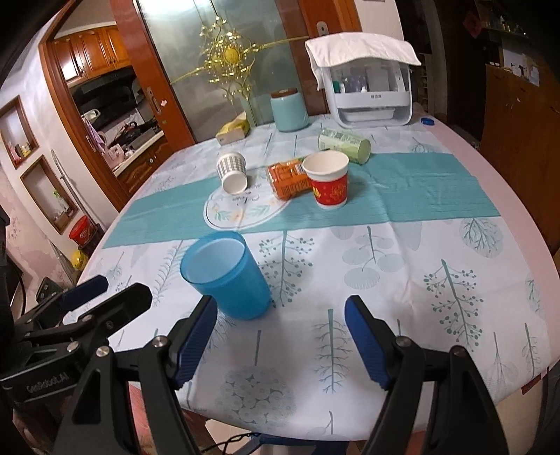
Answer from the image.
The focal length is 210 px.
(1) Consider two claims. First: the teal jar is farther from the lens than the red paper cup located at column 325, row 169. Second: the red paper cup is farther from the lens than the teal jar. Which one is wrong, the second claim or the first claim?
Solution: the second claim
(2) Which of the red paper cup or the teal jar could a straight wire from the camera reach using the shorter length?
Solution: the red paper cup
